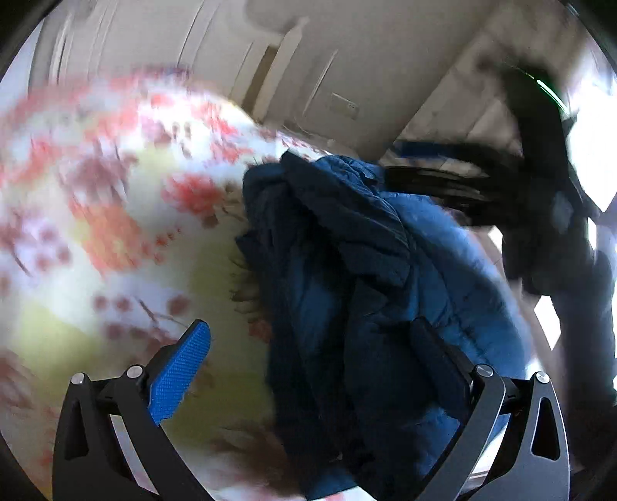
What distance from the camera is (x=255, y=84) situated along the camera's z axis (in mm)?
896

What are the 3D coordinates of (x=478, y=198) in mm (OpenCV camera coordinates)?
(93, -31, 105)

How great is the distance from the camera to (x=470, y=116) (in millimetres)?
742

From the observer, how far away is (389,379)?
0.09 meters

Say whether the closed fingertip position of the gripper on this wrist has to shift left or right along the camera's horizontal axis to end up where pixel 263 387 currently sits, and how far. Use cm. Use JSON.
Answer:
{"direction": "left", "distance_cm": 3.1}

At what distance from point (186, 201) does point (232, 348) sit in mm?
156

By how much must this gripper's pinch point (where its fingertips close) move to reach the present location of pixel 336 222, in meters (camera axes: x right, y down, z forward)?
(0.016, -0.054, 0.008)

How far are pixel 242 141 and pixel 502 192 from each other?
38.9cm

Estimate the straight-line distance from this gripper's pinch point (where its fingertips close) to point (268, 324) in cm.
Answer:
5.9

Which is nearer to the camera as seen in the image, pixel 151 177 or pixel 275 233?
pixel 275 233

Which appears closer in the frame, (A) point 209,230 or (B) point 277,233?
(B) point 277,233

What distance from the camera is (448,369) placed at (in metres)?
0.07

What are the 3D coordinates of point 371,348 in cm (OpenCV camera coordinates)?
(2.9, 4.3, 10.2)

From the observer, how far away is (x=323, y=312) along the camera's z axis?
12.0 centimetres

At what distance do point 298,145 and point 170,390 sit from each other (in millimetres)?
491

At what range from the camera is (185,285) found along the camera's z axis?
16.2 cm

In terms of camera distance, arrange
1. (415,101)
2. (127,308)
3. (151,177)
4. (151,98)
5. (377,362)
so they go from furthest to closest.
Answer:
(415,101) → (151,98) → (151,177) → (127,308) → (377,362)

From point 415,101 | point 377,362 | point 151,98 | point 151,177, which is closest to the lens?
point 377,362

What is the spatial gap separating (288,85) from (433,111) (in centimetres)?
69.7

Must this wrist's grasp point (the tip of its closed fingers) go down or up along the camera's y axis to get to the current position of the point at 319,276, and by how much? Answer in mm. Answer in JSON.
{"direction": "up", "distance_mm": 23}

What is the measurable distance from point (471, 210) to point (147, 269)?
223mm

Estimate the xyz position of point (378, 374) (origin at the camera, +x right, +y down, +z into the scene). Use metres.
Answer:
(0.031, 0.053, 0.094)

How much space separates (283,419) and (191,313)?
96 mm

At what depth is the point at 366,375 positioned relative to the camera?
0.10 m

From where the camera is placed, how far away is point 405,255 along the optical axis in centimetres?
12.3

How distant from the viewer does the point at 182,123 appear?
0.27m

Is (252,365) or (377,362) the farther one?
(252,365)
